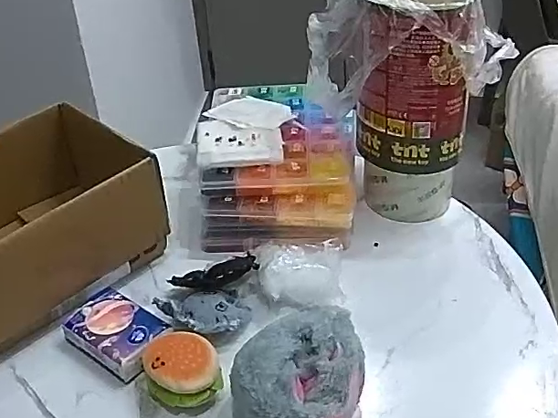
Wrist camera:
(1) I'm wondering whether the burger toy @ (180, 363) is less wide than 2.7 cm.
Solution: No
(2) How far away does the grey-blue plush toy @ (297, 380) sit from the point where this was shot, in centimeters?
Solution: 40.7 cm
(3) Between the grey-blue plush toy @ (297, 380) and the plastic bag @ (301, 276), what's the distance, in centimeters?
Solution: 11.5 cm
